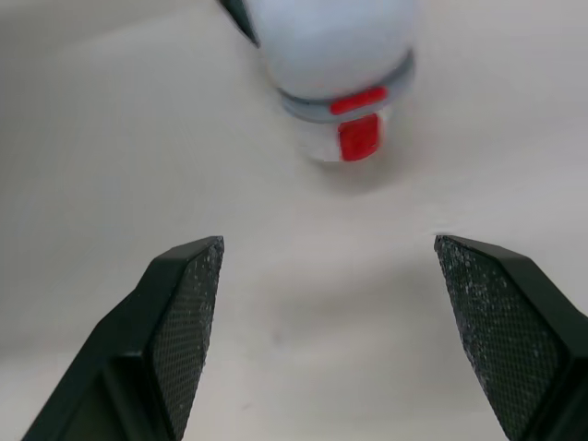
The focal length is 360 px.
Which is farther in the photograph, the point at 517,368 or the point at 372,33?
the point at 372,33

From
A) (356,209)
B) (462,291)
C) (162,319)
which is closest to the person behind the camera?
(162,319)

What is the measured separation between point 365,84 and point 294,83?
0.02m

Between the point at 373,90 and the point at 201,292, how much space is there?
0.254 feet

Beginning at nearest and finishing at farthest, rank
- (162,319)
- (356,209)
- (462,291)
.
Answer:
(162,319)
(462,291)
(356,209)

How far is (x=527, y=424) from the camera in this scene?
0.06m

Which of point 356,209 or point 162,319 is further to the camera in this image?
point 356,209

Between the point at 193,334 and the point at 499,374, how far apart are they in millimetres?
63

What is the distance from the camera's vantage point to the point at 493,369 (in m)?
0.07

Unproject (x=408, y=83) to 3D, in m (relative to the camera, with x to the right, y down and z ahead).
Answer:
(0.037, -0.044, 0.115)

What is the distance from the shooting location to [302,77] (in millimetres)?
104

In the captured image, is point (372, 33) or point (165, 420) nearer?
point (165, 420)

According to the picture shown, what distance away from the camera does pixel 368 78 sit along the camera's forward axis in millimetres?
106

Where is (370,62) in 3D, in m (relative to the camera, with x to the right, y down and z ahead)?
(0.022, -0.045, 0.102)

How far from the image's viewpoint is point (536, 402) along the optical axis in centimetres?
6.2

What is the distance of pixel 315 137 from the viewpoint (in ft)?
0.44

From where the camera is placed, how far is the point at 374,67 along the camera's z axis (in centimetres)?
10.3

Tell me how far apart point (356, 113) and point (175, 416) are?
0.311 ft

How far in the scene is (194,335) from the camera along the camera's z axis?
76 millimetres

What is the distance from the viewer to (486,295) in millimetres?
77

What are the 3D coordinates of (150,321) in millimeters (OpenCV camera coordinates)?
(-24, 17, 61)

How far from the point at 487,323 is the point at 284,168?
0.11 metres

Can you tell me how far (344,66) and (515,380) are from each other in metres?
0.09
